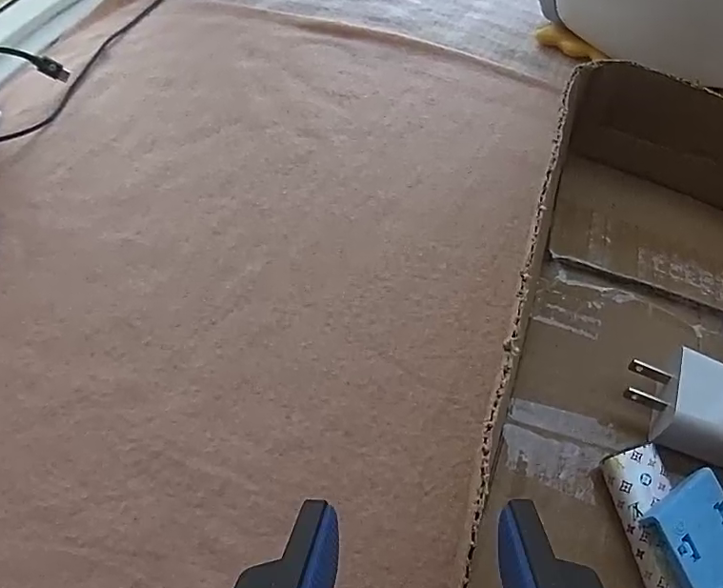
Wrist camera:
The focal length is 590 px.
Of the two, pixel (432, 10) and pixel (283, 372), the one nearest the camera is pixel (283, 372).
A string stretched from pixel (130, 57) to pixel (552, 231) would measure 29.8 cm.
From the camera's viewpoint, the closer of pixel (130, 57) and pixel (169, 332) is pixel (169, 332).
